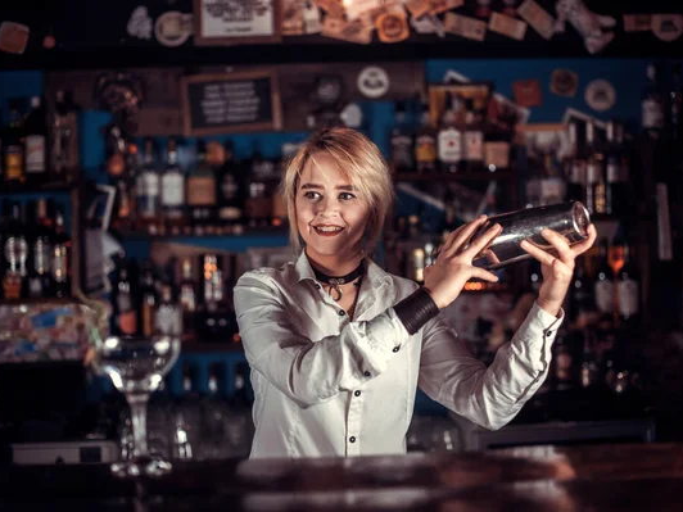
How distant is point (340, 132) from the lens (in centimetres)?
172

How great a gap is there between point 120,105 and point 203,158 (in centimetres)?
51

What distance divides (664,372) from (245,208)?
2.29m

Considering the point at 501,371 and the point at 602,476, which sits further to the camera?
the point at 501,371

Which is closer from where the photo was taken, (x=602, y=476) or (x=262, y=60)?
(x=602, y=476)

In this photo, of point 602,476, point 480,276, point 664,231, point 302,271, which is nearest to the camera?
point 602,476

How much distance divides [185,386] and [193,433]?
14.8 inches

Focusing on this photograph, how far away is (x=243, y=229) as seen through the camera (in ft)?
12.2

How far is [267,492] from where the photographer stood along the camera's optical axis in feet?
3.59

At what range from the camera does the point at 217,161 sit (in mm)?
3973

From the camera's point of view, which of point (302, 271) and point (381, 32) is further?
point (381, 32)

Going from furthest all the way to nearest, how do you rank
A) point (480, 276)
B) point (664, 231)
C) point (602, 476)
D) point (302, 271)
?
point (664, 231), point (302, 271), point (480, 276), point (602, 476)

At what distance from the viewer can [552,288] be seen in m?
1.50

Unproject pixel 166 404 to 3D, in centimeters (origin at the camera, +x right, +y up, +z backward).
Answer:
(-82, -70, -369)

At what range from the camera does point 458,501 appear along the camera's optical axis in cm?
102

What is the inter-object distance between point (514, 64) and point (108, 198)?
7.26 feet

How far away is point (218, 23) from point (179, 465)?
9.62ft

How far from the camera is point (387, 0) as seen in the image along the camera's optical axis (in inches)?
150

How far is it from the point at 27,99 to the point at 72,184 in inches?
27.2

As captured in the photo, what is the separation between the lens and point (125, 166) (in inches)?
152

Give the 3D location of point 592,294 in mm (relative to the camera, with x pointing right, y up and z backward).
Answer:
(1237, -190, -3822)

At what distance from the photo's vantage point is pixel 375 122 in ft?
13.3

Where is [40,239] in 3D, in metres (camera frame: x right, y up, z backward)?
(-1.46, 0.08, -3.83)
